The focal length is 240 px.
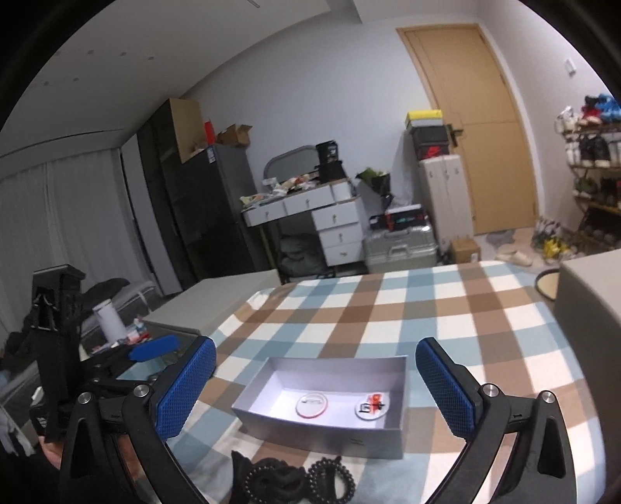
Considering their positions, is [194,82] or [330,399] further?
[194,82]

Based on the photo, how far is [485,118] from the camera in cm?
140.3

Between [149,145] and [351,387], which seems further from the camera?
[149,145]

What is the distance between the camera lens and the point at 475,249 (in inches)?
47.99

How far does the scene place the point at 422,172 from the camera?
149.6cm

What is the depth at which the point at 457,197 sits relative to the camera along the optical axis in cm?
137.1

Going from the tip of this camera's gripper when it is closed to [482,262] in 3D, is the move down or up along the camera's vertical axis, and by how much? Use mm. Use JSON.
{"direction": "up", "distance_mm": 53}

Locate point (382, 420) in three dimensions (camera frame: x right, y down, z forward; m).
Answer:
(0.073, 0.170, 0.223)

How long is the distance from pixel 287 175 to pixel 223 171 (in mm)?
602

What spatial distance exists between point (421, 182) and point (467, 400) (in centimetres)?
194.8

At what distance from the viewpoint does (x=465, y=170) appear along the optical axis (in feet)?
5.508

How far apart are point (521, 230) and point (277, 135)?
2.520 metres

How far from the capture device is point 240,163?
211.6cm

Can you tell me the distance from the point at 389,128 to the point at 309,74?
941 mm

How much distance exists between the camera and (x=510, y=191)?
5.167ft

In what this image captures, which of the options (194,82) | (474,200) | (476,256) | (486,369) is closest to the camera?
(486,369)

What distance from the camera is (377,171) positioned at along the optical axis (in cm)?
174.7

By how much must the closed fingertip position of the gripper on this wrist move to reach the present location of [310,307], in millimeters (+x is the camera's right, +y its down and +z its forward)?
(-17, 54, 433)

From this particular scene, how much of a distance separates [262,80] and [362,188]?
158.0 centimetres

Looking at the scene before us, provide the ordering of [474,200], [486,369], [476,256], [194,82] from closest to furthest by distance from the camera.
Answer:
[486,369] → [476,256] → [474,200] → [194,82]

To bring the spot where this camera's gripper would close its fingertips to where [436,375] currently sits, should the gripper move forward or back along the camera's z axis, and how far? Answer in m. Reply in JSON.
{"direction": "back", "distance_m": 0.048}

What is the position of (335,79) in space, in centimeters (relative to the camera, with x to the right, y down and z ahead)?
(16.7, -174.0, 168.7)

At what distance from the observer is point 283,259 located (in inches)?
84.16

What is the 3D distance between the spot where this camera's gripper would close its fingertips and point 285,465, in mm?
171

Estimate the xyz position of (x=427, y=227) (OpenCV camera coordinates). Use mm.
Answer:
(683, -256, 1352)

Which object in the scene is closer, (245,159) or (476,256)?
(476,256)

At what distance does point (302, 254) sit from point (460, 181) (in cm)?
142.1
